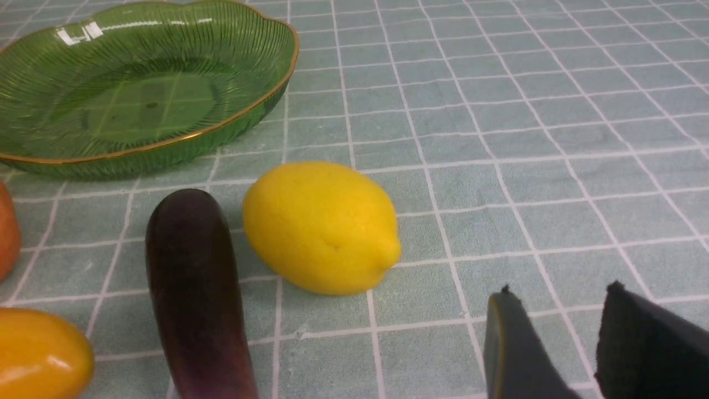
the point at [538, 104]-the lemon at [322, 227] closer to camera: The lemon at [322, 227].
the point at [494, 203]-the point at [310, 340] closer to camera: The point at [310, 340].
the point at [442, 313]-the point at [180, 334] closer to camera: The point at [180, 334].
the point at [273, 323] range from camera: 262 millimetres.
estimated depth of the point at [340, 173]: 258 millimetres.
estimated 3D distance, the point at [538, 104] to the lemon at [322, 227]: 242 millimetres.
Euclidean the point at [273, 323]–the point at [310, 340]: 22 millimetres.
